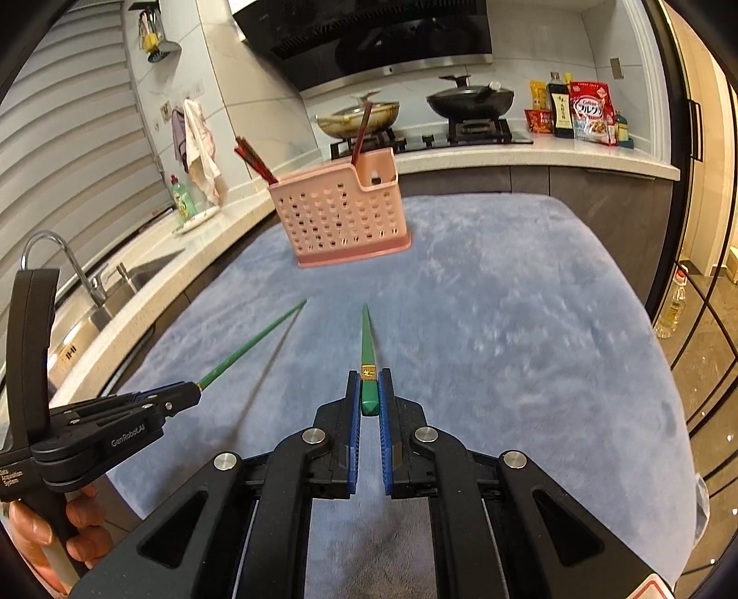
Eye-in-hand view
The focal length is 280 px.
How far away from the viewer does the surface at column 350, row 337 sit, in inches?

11.9 inches.

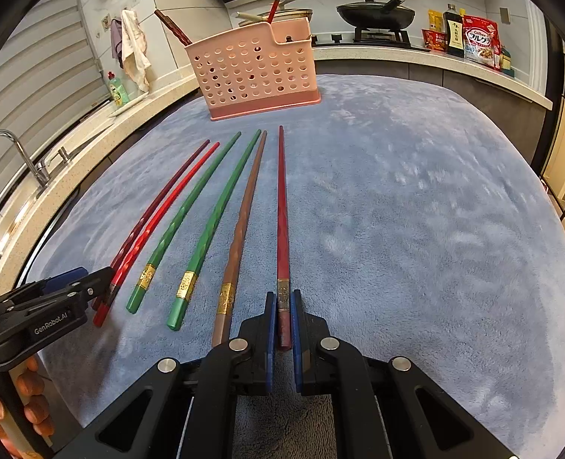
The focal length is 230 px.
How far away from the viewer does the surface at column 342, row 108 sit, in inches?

11.3 inches.

